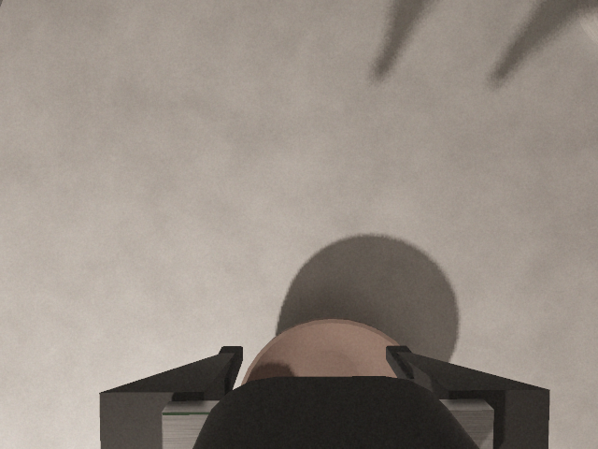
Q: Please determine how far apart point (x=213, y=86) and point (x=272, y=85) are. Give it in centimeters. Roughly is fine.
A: approx. 5 cm
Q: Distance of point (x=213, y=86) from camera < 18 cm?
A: no
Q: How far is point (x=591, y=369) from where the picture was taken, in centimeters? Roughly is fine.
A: approx. 27 cm
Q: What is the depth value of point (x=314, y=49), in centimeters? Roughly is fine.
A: approx. 26 cm
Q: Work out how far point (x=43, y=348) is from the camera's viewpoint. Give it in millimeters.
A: approx. 274 mm
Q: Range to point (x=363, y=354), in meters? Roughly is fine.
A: approx. 0.26 m
